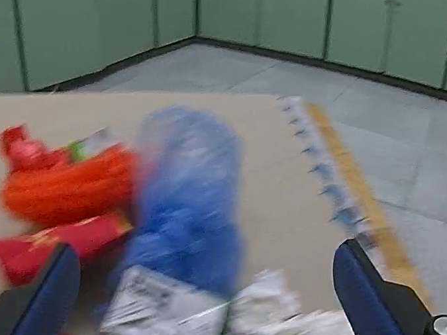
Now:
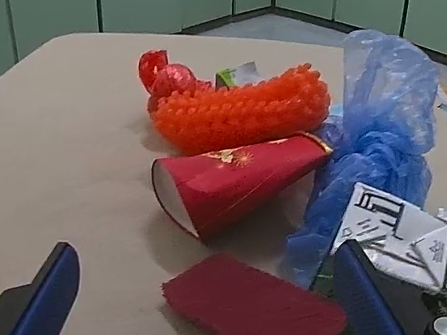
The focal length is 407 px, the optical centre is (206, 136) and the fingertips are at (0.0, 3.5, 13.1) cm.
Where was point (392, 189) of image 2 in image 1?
[181, 266]
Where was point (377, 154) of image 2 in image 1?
[169, 232]
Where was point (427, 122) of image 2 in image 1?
[224, 196]
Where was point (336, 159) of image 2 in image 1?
[134, 237]
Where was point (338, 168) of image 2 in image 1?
[132, 246]
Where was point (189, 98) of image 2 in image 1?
[26, 180]
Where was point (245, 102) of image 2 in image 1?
[64, 183]
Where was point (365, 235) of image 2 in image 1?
[129, 317]
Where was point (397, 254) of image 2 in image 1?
[159, 334]
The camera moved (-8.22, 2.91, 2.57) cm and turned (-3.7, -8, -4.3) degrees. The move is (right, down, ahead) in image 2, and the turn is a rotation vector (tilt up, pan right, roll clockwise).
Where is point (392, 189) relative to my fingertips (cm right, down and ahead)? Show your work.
Match in image 1: (181, 266)
Lens distortion: too large to triangulate
Depth ≈ 20.0 cm
Right of the camera ≈ 9.9 cm
Down from the camera ≈ 2.8 cm
From the fingertips = (right, down, depth) − fingertips = (9.9, 2.8, 20.0) − (0.0, 3.5, 13.1) = (9.9, -0.7, 6.9) cm
Between the fingers? no
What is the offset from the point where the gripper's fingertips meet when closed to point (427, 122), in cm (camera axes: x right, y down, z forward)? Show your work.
Match in image 1: (224, 196)
Lens distortion: too large to triangulate
Depth ≈ 20.4 cm
Right of the camera ≈ 12.4 cm
Down from the camera ≈ -0.8 cm
From the fingertips = (right, down, depth) − fingertips = (12.4, -0.8, 20.4) − (0.0, 3.5, 13.1) = (12.4, -4.3, 7.3) cm
Between the fingers? no
